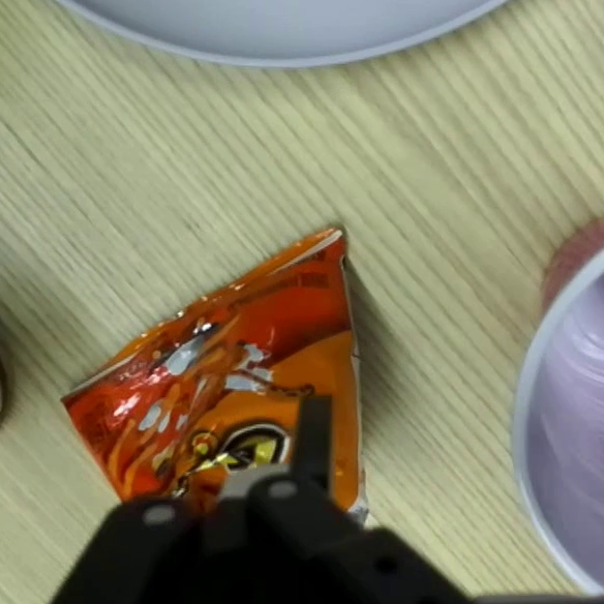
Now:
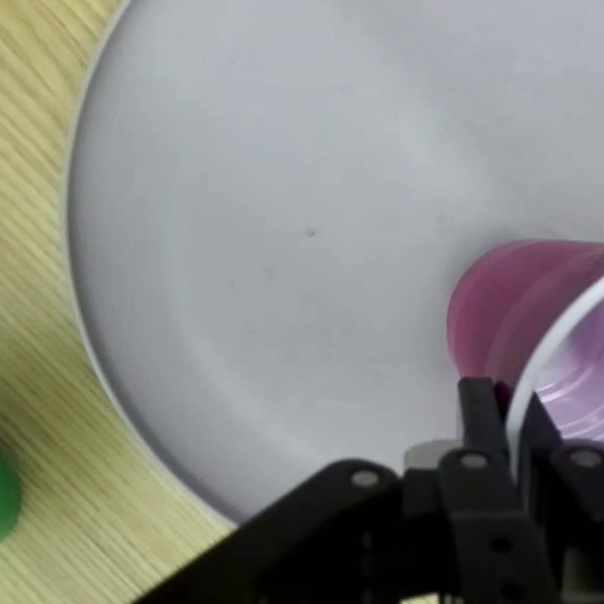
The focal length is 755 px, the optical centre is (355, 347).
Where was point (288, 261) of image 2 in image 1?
out of view
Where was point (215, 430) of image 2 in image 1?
out of view
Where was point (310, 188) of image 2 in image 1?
out of view
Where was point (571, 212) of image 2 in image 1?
out of view
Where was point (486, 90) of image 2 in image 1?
out of view
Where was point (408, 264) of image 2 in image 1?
out of view
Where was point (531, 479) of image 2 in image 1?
on the gripper
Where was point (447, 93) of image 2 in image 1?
out of view
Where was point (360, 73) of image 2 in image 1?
out of view
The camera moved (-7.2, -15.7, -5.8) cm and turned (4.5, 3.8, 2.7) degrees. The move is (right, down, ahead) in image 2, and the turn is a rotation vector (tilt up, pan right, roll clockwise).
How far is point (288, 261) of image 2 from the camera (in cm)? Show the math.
In image 1: out of view, so can't triangulate
Depth ≈ 28.3 cm
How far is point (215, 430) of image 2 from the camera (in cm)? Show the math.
In image 1: out of view, so can't triangulate
Depth ≈ 29.5 cm
